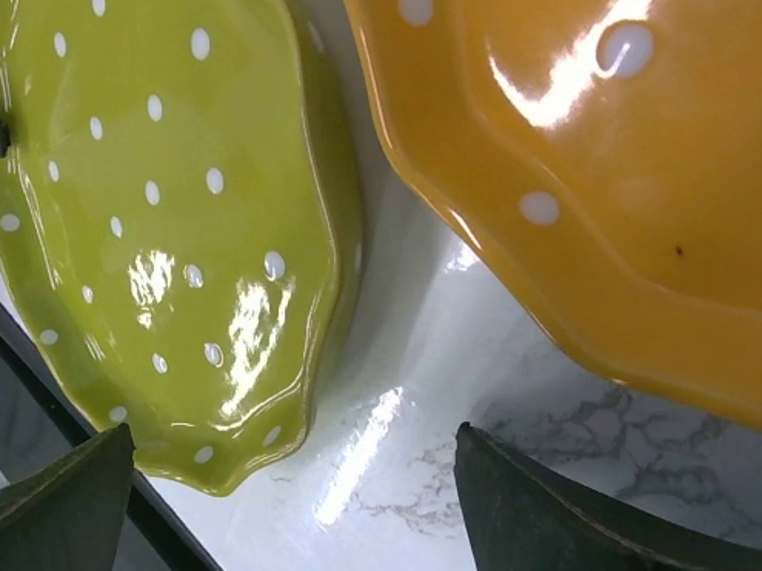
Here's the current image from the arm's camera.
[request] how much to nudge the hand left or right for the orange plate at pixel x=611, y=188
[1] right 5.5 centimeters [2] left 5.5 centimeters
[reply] [1]
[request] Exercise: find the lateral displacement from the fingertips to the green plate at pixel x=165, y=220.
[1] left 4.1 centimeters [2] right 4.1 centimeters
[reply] [1]
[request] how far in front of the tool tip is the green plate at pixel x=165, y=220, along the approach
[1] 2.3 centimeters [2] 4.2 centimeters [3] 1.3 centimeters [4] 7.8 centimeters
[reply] [4]
